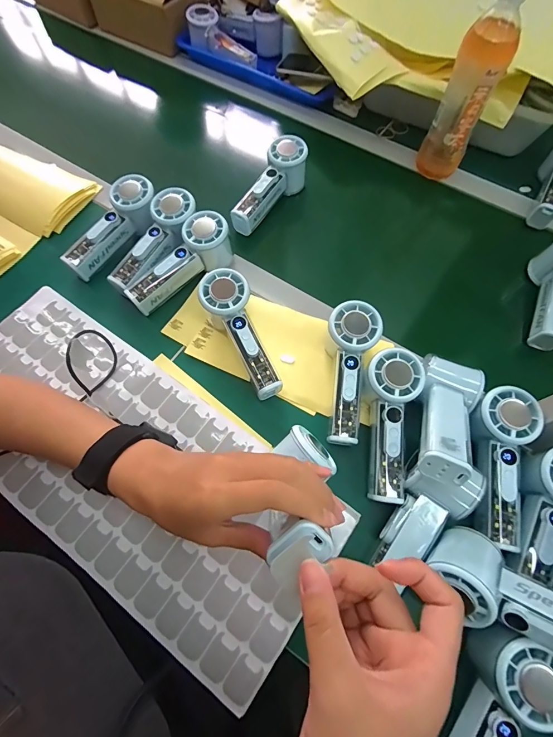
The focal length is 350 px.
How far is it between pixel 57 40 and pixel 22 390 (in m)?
0.93

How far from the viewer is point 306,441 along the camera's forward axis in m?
0.33

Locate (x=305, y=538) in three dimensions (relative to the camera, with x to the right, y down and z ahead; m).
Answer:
(0.017, 0.100, 0.204)

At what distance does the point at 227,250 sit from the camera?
47.7 cm

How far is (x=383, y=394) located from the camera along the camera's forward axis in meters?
0.36

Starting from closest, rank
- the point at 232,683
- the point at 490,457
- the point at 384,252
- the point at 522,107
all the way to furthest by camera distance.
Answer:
the point at 232,683, the point at 490,457, the point at 522,107, the point at 384,252

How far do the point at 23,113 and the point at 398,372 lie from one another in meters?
1.62

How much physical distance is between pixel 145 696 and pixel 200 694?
0.335ft

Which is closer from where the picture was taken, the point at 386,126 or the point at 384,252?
the point at 386,126

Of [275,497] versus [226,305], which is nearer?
[275,497]

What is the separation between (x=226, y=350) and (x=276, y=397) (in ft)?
0.28

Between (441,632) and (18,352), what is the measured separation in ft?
1.60

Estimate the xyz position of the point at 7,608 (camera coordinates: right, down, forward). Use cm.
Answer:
(-17.5, 15.6, 22.7)

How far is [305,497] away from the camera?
0.22m

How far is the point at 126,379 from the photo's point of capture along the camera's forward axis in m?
0.40

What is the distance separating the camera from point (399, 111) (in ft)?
2.05

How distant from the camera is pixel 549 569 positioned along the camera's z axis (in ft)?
1.03

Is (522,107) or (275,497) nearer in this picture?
(275,497)

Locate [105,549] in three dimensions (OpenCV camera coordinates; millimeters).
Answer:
(-168, 177, 341)

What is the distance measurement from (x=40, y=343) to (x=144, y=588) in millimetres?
304

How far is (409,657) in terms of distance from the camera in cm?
17.6

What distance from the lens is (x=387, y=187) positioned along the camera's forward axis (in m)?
0.93

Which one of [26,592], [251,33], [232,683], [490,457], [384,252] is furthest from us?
[384,252]
